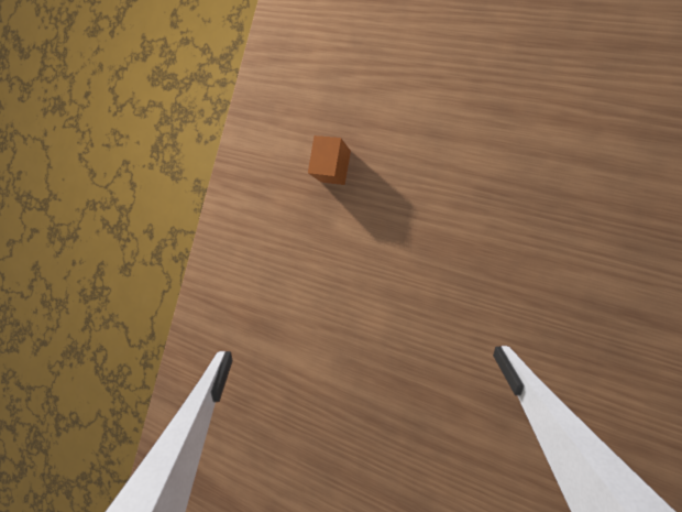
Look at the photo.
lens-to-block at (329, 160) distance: 38 cm.
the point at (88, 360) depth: 147 cm.
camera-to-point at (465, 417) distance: 38 cm.
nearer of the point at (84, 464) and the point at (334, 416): The point at (334, 416).
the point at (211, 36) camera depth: 136 cm.
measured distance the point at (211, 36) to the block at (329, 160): 132 cm.
